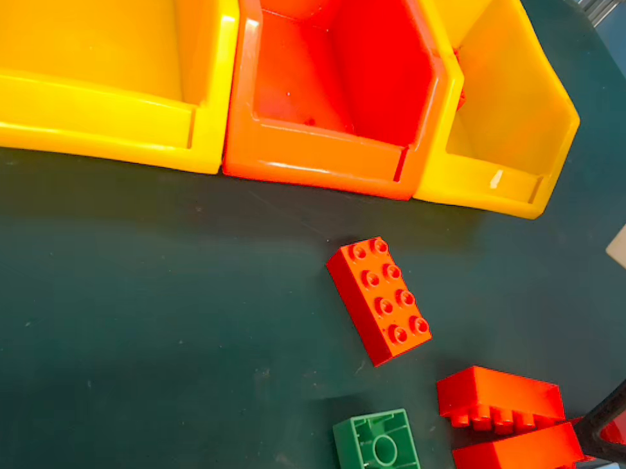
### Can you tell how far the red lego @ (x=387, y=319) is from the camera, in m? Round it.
0.23 m from the camera.

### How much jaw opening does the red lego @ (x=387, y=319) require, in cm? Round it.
4 cm, roughly.

